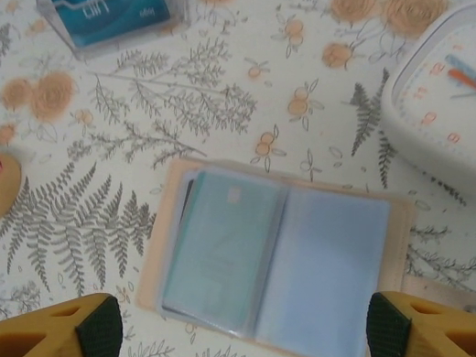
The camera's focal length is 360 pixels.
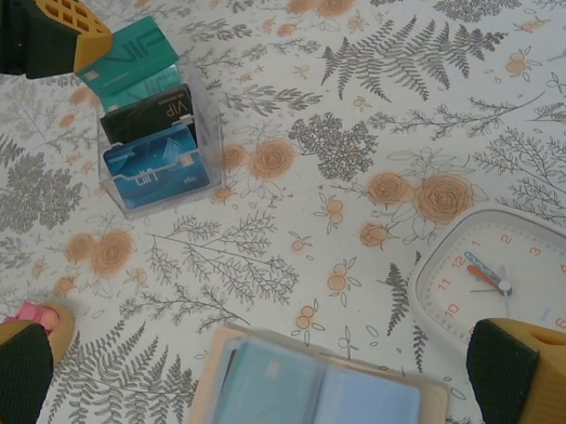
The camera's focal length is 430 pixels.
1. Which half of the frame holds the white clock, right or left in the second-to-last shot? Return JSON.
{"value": "right"}
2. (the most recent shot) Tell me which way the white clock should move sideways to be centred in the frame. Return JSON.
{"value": "left"}
